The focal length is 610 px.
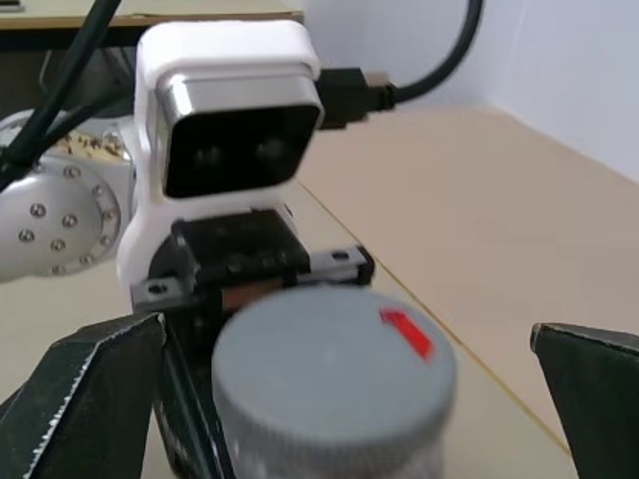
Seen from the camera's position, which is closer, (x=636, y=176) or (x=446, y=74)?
(x=446, y=74)

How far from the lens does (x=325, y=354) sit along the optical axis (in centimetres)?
11.7

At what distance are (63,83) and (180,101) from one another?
0.04 meters

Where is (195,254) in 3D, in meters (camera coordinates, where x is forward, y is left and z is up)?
(0.166, 0.034, -0.004)

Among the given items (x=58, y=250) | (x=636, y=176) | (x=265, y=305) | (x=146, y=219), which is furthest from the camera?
(x=636, y=176)

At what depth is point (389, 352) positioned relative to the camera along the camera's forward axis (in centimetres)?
11.8

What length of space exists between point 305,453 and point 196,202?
9.6cm

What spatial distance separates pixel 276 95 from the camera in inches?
5.91

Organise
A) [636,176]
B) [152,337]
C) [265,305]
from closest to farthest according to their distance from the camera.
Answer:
[152,337] → [265,305] → [636,176]

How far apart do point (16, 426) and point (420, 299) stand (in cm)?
43.7

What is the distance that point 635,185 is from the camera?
2.399 ft

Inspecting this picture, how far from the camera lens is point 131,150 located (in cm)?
22.9

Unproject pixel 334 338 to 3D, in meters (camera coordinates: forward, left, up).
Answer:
(0.122, -0.003, -0.020)

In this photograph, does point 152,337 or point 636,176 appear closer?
point 152,337

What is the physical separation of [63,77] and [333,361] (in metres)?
0.10

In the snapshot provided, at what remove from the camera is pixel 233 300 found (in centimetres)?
16.5

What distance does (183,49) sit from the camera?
0.15m

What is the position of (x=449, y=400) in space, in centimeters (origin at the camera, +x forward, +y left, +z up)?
(10.9, -2.4, -2.9)

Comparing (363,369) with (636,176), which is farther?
(636,176)

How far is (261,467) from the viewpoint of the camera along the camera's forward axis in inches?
4.12

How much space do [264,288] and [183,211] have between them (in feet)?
0.11

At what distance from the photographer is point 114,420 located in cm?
7.6

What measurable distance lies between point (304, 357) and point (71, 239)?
6.01 inches
